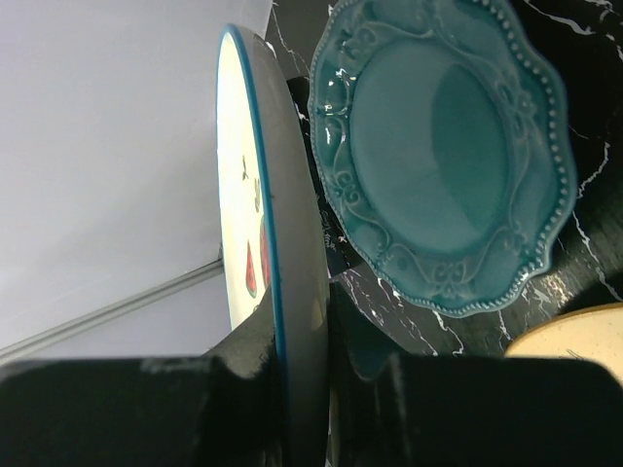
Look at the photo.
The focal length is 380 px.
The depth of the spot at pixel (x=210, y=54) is 36 cm.
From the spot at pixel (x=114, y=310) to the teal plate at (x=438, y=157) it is 92 cm.
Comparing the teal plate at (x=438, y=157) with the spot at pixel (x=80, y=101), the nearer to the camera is the teal plate at (x=438, y=157).
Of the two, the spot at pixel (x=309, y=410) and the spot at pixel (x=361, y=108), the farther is the spot at pixel (x=361, y=108).
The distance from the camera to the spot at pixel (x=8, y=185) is 39 cm.
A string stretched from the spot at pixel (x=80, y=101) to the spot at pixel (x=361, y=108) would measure 26 cm.
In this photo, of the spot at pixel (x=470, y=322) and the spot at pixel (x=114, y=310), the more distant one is the spot at pixel (x=114, y=310).
